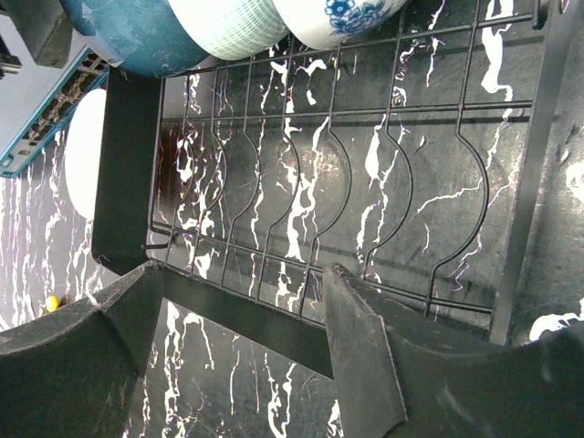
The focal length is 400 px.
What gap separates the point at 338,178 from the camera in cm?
25.4

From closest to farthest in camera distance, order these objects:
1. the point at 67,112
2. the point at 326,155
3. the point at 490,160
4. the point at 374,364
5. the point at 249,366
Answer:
the point at 374,364, the point at 490,160, the point at 326,155, the point at 249,366, the point at 67,112

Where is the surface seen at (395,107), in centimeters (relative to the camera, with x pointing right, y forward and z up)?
(5.9, 23.2, 6.4)

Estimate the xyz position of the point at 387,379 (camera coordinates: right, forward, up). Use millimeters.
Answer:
(18, 76, -30)

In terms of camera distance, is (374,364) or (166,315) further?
(166,315)

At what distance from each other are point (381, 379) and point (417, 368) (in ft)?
0.061

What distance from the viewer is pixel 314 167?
0.266 meters

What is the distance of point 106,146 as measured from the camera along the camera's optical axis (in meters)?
0.299

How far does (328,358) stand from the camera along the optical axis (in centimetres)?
19.5

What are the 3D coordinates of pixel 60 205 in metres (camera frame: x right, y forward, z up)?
(-0.324, 0.529, 0.019)

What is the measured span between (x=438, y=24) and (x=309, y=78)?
0.277 feet

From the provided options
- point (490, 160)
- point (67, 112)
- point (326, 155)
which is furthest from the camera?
point (67, 112)

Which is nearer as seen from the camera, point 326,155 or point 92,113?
point 326,155

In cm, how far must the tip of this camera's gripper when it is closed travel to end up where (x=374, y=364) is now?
7.4

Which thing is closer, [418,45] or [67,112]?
[418,45]

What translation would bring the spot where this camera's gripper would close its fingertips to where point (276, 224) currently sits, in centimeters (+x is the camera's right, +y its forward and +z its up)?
(0.8, 13.7, 1.5)

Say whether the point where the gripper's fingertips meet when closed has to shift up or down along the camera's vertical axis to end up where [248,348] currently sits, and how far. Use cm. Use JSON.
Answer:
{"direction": "down", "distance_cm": 8.0}

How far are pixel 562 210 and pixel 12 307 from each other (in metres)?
0.800

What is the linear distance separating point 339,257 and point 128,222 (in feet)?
0.608

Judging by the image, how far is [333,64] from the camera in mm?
258

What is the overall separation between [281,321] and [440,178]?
0.418ft

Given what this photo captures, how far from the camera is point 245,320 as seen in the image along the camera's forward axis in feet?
0.795

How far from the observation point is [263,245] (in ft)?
0.963

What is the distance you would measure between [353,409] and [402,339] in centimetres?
3.8

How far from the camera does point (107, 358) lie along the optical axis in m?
0.092

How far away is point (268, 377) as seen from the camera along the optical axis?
288mm

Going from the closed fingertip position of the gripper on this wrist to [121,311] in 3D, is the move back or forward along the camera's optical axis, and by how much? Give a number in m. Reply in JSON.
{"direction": "back", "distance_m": 0.046}
